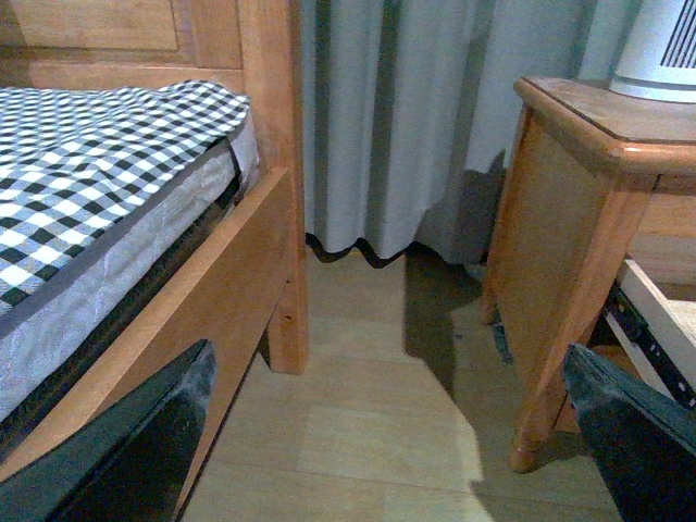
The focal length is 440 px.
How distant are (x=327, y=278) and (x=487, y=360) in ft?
1.341

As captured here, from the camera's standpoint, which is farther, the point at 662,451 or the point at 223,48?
the point at 223,48

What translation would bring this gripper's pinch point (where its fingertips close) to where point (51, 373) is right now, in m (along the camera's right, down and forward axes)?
(-0.163, 0.034, 0.122)

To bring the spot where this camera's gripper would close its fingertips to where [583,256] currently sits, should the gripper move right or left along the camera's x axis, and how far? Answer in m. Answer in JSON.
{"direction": "right", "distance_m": 0.225}

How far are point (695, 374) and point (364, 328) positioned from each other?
1.973ft

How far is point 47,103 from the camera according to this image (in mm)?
448

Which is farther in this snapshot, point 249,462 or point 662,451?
point 249,462

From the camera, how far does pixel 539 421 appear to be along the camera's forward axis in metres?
0.552

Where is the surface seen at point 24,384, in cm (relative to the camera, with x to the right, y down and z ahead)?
(-15.3, 5.5, 20.3)

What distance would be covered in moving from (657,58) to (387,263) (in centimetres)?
68.7

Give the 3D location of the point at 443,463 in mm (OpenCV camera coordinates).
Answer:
(138, 285, 625)

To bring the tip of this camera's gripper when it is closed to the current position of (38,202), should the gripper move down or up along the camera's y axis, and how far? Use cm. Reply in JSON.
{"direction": "up", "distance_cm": 5.7}

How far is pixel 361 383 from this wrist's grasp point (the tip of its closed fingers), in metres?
0.674

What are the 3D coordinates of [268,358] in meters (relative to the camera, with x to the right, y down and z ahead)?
(-0.145, 0.166, 0.792)

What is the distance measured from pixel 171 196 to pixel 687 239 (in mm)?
465

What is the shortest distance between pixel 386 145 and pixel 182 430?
0.880 meters

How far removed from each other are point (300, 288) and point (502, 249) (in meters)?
0.362

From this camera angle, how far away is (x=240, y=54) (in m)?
0.496

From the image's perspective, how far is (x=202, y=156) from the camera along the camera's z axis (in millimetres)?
389

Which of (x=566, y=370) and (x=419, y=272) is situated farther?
(x=419, y=272)

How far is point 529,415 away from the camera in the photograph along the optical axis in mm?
555

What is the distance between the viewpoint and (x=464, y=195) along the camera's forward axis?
94.1 cm

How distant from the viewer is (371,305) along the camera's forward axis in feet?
3.097

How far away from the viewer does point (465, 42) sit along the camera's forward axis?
0.835 m

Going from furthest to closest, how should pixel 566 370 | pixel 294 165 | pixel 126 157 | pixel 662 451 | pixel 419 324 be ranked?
pixel 419 324, pixel 294 165, pixel 126 157, pixel 566 370, pixel 662 451

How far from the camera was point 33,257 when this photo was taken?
0.698 ft

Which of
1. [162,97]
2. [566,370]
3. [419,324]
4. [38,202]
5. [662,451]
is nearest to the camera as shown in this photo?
[662,451]
